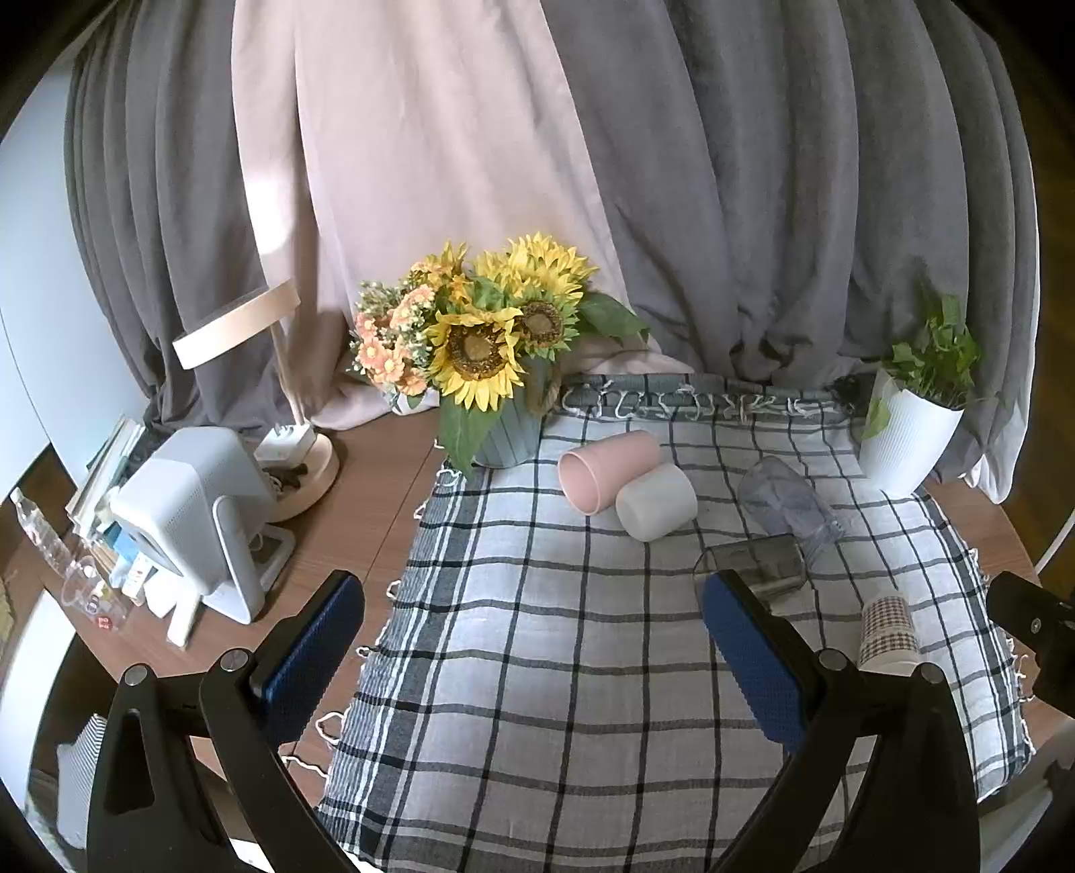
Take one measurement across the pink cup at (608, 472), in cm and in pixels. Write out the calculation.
Real size ≈ 11.9 cm
Edge pixels: (562, 489), (661, 454)
Apparent size = √((661 − 562)² + (489 − 454)²) = 105 px
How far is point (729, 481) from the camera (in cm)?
46.7
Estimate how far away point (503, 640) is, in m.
0.343
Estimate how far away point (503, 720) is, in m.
0.284
